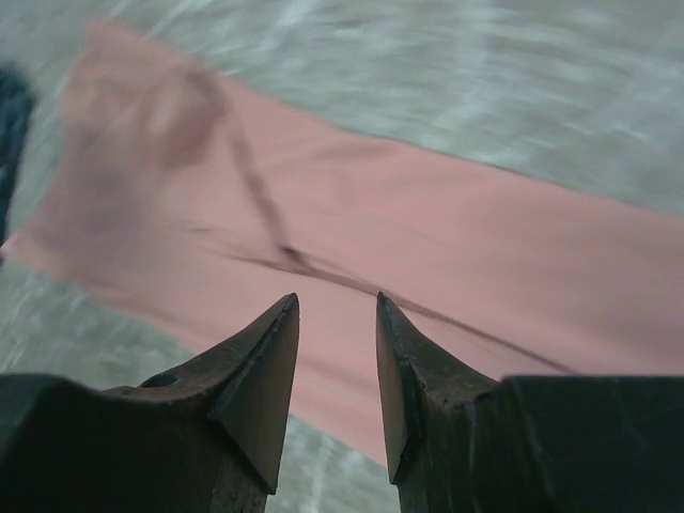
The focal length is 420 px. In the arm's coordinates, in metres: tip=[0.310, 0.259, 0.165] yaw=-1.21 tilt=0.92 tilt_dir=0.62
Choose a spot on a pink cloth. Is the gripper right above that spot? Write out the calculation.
Pink cloth: at (526, 275)
Spot straight below the gripper: (415, 281)
Error right in the picture ≈ 0.073 m
Error up in the picture ≈ 0.006 m
Picture right, in the arm's axes = (cos(yaw), sin(yaw)) = (cos(-1.21), sin(-1.21)) = (0.353, -0.936)
Picture up, in the arm's axes = (-sin(yaw), cos(yaw)) = (0.936, 0.353)
Move = error right × picture right + error up × picture up = 0.073 × (0.353, -0.936) + 0.006 × (0.936, 0.353) = (0.031, -0.066) m
Target = tip + move = (0.310, 0.259) + (0.031, -0.066) = (0.341, 0.193) m
Length of the move = √(0.031² + (-0.066)²) = 0.073 m
Lined up (within 0.02 m)? 0.073 ≥ 0.02, so no
